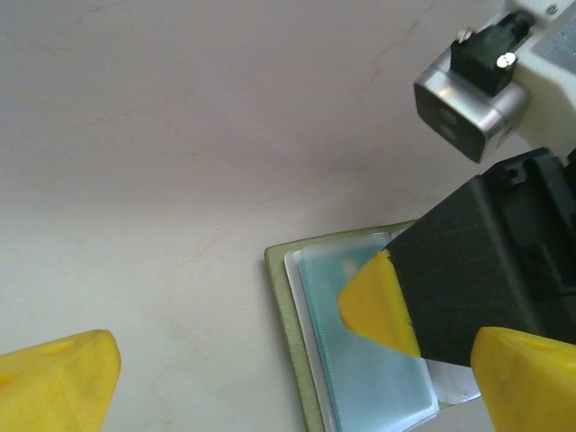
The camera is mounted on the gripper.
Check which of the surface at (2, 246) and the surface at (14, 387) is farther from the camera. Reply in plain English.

Ranking the surface at (2, 246) and the surface at (14, 387) by depth, the farther comes out as the surface at (2, 246).

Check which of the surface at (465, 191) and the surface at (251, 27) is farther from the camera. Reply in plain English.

Ranking the surface at (465, 191) and the surface at (251, 27) by depth, the farther comes out as the surface at (251, 27).

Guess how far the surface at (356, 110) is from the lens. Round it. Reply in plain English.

The z-distance from the camera to the surface at (356, 110) is 0.24 m.

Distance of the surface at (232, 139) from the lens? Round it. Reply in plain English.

The surface at (232, 139) is at a depth of 0.21 m.

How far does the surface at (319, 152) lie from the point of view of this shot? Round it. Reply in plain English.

The distance from the camera to the surface at (319, 152) is 0.22 m.

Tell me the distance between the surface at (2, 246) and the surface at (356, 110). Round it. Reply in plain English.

distance from the surface at (2, 246) to the surface at (356, 110) is roughly 0.21 m

